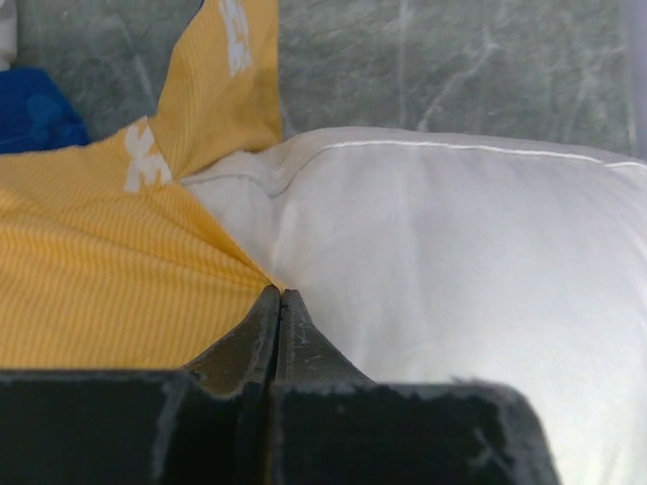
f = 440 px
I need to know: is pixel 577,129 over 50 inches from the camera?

no

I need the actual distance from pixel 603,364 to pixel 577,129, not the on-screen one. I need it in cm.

47.5 centimetres

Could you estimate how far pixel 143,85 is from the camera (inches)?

13.8 inches

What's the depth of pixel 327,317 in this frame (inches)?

7.0 inches

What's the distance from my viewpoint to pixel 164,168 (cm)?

19.5 centimetres

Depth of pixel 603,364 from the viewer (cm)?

20.9 centimetres

